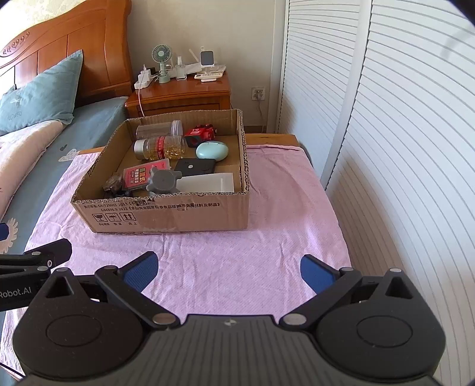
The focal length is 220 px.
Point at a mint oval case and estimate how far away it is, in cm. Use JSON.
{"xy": [212, 151], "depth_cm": 38.7}
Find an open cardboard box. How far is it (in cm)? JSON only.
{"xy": [166, 213], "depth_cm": 27.8}
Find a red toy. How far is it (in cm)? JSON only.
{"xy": [200, 135], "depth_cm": 41.1}
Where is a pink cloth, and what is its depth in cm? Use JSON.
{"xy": [237, 255], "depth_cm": 29.1}
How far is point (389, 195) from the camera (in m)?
0.393
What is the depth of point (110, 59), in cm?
82.6
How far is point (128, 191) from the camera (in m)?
0.318
